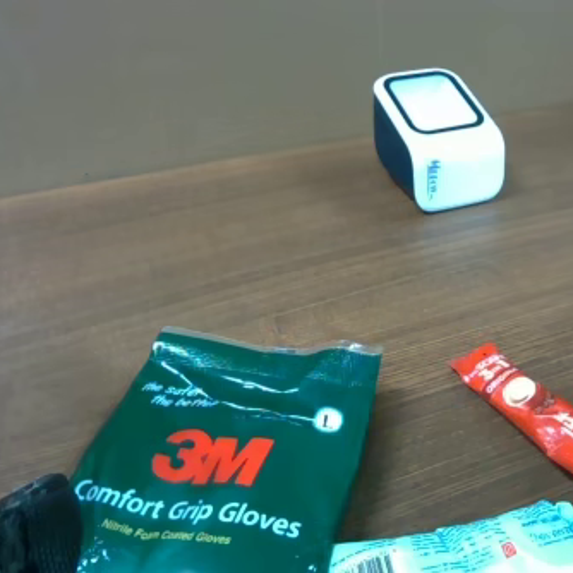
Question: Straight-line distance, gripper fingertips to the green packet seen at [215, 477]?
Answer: about 0.180 metres

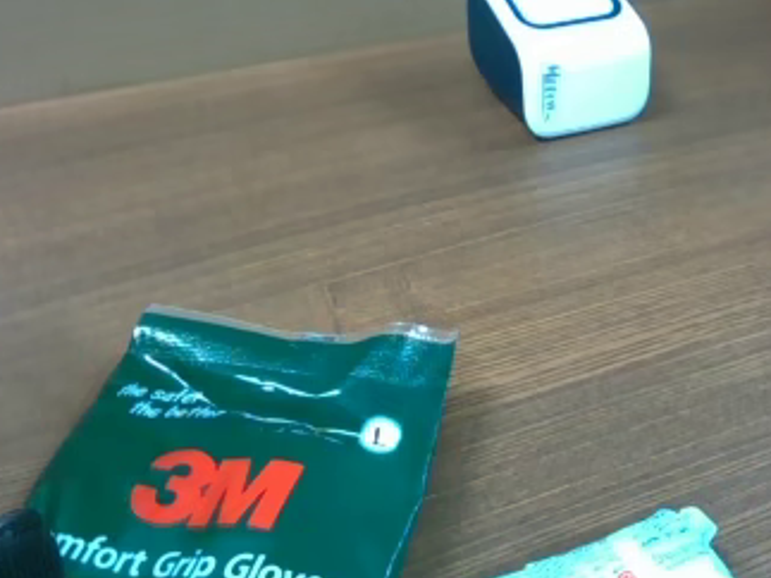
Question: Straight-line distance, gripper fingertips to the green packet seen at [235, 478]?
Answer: about 0.190 metres

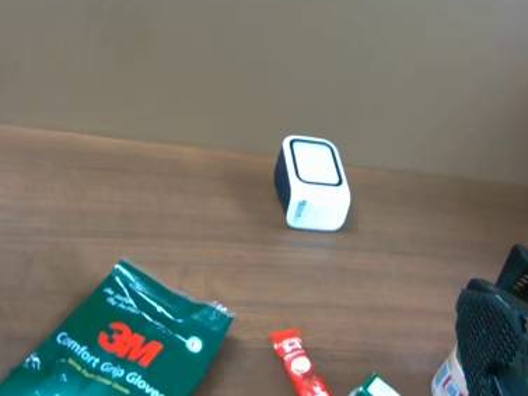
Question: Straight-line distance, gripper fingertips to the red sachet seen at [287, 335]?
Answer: about 0.411 metres

